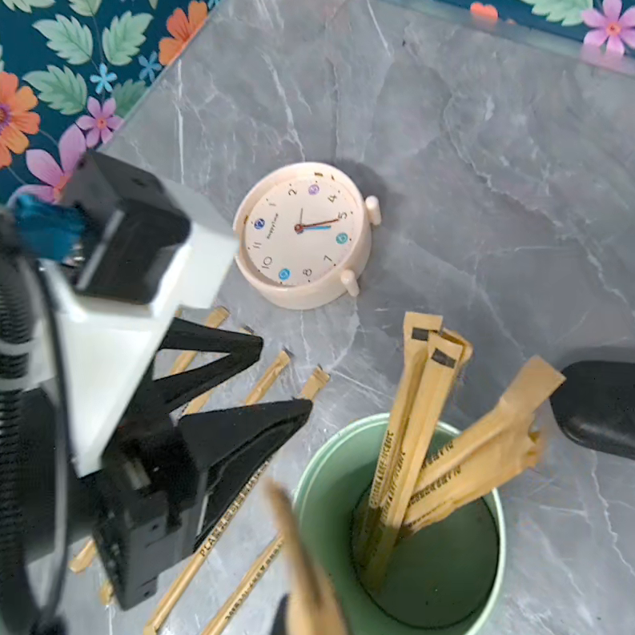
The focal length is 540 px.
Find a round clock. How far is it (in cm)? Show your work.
Pixel: (306, 221)
Edges: (281, 305), (324, 164)
Size in pixels = √((324 − 281)² + (305 − 164)²) = 147 px
Physical size ≈ 13.1 cm
Depth = focal length × physical size / size in pixels = 540 × 13.1 / 147 = 48.1 cm
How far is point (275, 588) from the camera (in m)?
0.405
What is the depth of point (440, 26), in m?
0.564
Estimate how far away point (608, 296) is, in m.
0.416
